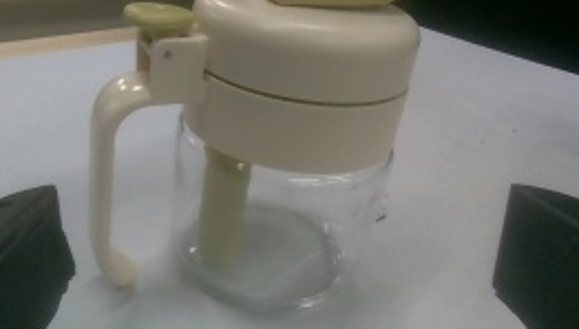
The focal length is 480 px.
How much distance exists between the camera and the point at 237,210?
0.168 meters

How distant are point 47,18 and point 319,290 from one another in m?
1.562

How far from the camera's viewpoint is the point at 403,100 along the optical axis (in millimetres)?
168

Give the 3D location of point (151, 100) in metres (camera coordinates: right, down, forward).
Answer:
(-0.043, -0.020, 0.146)

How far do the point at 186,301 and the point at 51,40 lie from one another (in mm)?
403

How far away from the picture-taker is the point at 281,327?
19.1 centimetres

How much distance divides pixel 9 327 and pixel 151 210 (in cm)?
17.5

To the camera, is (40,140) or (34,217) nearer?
(34,217)

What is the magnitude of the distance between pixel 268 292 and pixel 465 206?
159 mm

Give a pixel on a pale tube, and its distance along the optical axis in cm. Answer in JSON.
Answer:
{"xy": [222, 202], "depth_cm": 16.8}

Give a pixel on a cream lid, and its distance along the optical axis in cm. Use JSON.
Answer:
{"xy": [306, 27], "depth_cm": 14.1}

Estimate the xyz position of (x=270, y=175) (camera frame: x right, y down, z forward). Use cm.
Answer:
(-0.7, 0.4, 16.2)

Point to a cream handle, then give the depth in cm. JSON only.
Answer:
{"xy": [107, 175], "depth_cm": 15.7}

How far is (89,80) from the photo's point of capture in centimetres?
35.4

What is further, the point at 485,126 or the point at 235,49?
the point at 485,126

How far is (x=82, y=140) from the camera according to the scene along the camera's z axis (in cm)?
28.2

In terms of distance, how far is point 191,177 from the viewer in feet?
0.567

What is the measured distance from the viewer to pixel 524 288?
85 millimetres

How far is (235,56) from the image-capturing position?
14.4 cm

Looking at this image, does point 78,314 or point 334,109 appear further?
point 78,314
